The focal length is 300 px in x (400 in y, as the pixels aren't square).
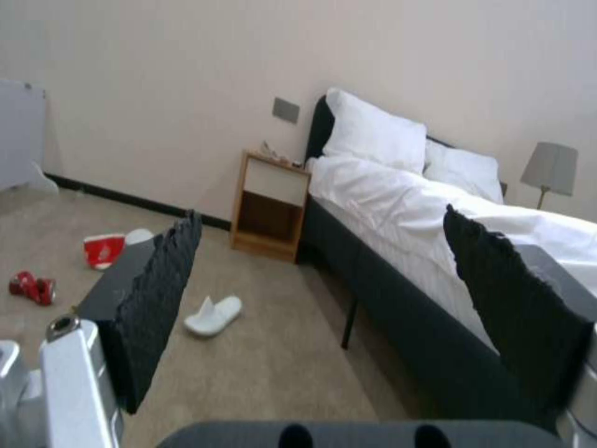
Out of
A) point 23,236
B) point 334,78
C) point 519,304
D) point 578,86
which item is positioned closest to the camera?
point 519,304

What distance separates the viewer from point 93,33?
5.590 ft

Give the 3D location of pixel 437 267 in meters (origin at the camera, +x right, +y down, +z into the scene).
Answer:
(0.359, 0.085, 0.779)

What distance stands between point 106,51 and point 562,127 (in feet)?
11.43

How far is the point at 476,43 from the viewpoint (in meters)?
2.22

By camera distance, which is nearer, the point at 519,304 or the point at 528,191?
the point at 519,304

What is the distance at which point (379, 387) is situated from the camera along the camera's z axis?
3.489 feet

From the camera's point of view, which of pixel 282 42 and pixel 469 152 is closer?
pixel 282 42

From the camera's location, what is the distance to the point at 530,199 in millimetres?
2645

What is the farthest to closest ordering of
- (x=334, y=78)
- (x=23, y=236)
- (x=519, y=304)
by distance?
(x=334, y=78) > (x=23, y=236) > (x=519, y=304)

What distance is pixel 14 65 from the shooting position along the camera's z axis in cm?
164.8

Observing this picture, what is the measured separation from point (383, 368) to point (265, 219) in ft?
3.40

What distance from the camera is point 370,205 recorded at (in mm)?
1122

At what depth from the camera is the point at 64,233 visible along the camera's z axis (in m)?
1.33

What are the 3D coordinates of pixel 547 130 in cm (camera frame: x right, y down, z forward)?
(211.4, -59.2, 254.6)

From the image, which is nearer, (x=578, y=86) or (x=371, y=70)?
(x=371, y=70)

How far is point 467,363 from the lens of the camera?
2.255ft

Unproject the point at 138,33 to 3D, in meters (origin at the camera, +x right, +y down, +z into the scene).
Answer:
(-0.938, -0.838, 1.756)

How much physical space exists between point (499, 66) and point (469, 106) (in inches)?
12.54

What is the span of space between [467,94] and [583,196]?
1527 millimetres

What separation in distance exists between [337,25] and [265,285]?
1.39 metres

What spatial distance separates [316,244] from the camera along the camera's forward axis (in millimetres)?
1673

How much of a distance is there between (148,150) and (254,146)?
65.8 centimetres
